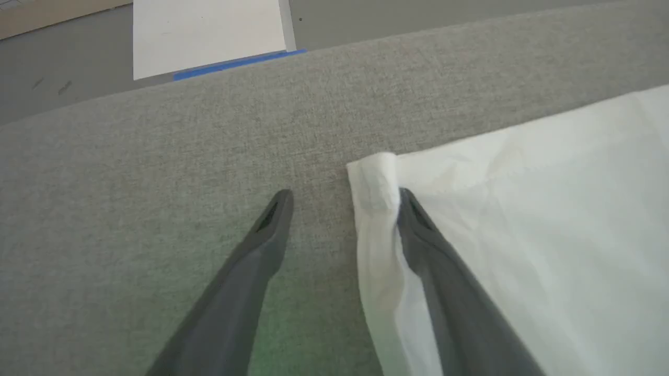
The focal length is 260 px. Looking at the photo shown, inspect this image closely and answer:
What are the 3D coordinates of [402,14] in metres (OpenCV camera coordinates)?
(0.128, -0.300, 0.466)

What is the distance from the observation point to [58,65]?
1.617 ft

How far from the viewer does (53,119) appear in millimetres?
122

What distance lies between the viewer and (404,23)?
0.463m

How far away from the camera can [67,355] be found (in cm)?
9.3

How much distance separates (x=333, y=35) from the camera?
1.539 feet

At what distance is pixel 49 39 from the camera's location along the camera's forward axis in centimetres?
50.2

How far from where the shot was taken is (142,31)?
34.9 centimetres

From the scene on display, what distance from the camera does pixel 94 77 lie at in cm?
48.7

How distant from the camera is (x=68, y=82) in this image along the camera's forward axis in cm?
48.7
